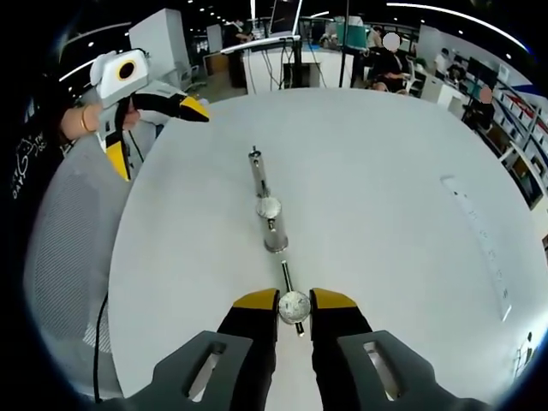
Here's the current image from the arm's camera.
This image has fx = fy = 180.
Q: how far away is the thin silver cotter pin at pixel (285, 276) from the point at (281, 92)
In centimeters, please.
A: ~49.8 cm.
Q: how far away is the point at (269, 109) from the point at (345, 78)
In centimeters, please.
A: ~186.2 cm.
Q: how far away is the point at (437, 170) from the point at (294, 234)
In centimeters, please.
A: ~30.3 cm.
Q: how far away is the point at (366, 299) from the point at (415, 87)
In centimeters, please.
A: ~366.9 cm.
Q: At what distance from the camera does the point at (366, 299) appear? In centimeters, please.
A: ~14.9 cm.
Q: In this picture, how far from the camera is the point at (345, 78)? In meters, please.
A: ~1.578 m.
